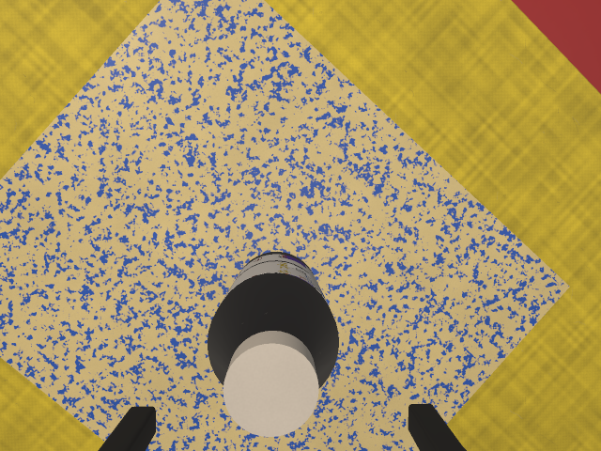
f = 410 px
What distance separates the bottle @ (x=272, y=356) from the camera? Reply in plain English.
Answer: About 12.7 cm.
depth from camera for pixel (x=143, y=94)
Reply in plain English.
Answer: Pixel (x=143, y=94) sits about 26.0 cm away.
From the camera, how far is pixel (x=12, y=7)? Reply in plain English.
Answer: About 25.5 cm from the camera.
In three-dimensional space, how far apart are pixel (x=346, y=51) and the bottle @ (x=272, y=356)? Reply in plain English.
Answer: About 21.3 cm, straight-line.
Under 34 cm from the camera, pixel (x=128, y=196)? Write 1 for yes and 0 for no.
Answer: 1
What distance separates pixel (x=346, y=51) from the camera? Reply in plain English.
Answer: I'd say 26.7 cm.
